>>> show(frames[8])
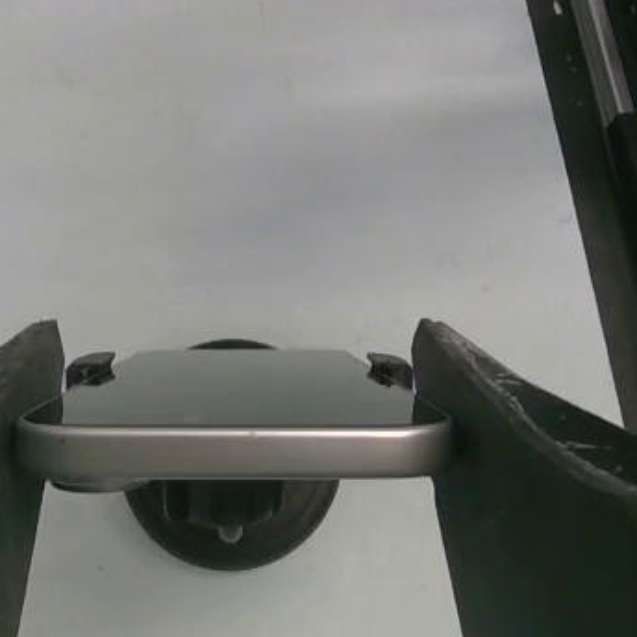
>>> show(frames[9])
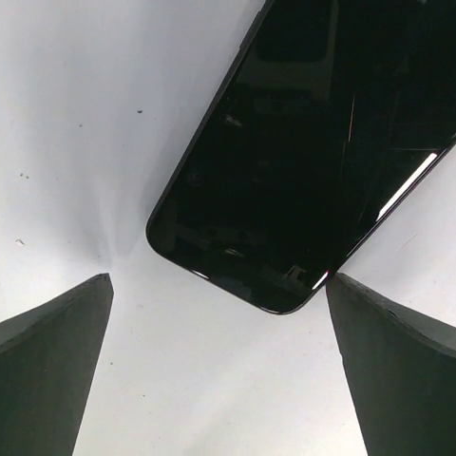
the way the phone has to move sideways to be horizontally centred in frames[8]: right.
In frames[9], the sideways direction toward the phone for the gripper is right.
